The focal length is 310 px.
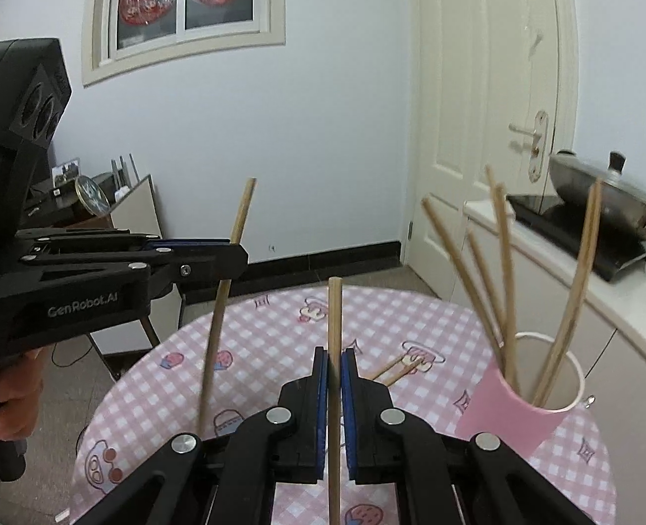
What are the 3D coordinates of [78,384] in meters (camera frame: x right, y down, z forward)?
(-1.180, 0.556, 1.028)

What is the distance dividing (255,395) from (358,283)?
142.3 cm

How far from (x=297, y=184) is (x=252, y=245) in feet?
1.358

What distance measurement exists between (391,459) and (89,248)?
0.508 ft

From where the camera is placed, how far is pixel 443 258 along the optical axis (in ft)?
4.833

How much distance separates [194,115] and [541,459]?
1.602 m

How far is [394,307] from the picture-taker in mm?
405

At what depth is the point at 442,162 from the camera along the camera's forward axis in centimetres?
133.8

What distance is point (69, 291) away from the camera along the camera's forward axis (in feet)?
0.219

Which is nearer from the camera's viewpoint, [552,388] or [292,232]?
[552,388]

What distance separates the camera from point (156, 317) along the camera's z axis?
1.118 m

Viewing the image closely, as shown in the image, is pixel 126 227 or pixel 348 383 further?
pixel 126 227

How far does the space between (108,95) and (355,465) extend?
1678mm

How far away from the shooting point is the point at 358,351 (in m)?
0.339

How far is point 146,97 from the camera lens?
1124 mm

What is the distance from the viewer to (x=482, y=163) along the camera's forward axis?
1.079 metres

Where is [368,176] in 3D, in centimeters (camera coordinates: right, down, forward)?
(24.4, -47.0, 161.6)

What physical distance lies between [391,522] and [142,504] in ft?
0.701

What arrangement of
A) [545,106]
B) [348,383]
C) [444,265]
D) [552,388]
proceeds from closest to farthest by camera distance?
[348,383], [552,388], [545,106], [444,265]

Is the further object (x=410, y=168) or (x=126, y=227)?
(x=410, y=168)

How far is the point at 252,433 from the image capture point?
6.8 cm

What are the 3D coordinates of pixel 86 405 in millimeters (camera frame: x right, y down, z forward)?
(-1056, 608, 939)

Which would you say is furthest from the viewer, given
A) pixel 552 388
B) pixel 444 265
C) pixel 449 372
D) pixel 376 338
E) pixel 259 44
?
pixel 444 265
